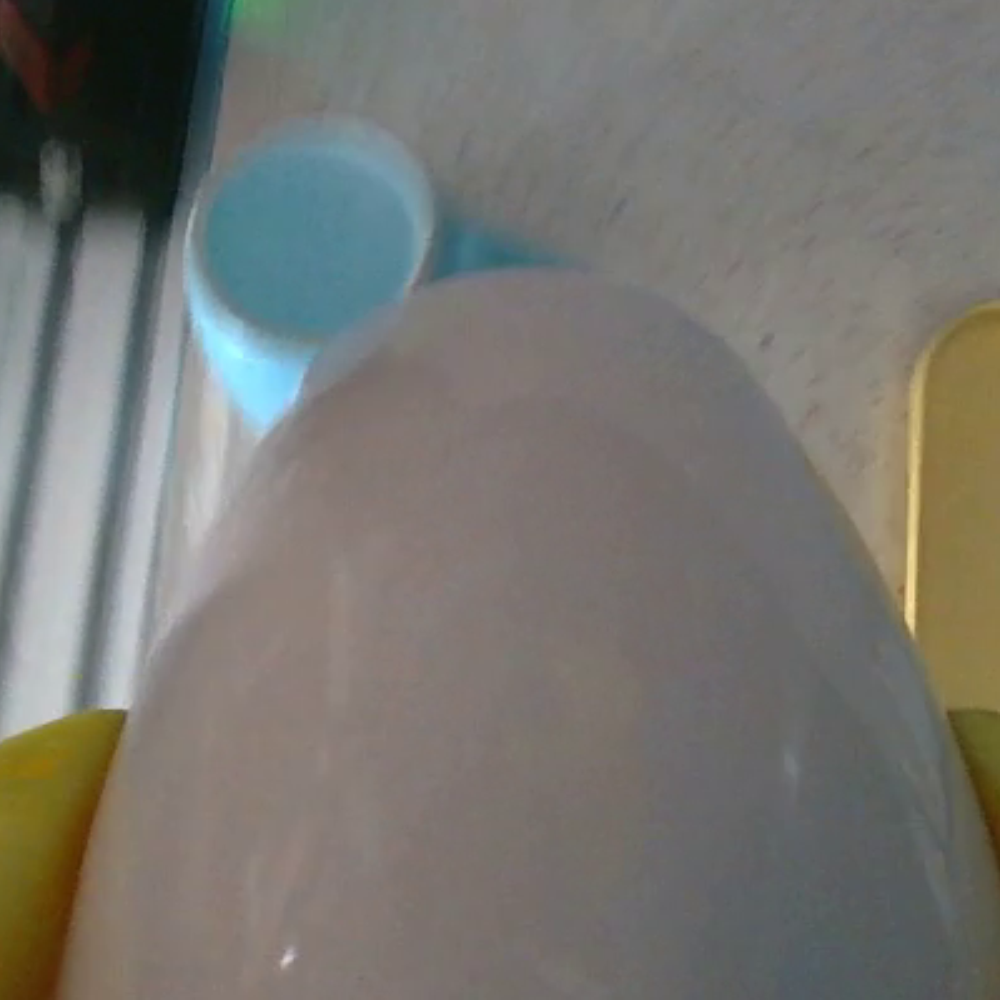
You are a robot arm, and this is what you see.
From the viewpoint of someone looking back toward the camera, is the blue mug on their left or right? Right
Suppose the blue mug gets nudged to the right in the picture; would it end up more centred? Yes
